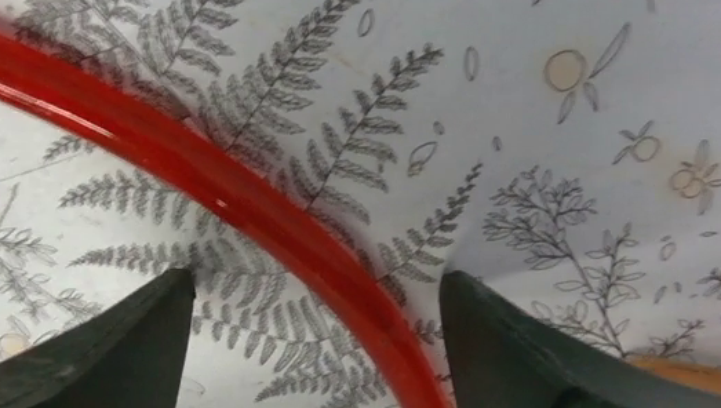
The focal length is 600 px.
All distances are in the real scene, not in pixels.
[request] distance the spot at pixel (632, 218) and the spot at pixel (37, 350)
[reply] 0.127 meters
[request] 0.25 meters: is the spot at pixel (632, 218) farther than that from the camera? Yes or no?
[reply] no
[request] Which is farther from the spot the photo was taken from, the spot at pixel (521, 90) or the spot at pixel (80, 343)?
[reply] the spot at pixel (521, 90)
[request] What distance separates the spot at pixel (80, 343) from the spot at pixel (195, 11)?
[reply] 0.065 meters
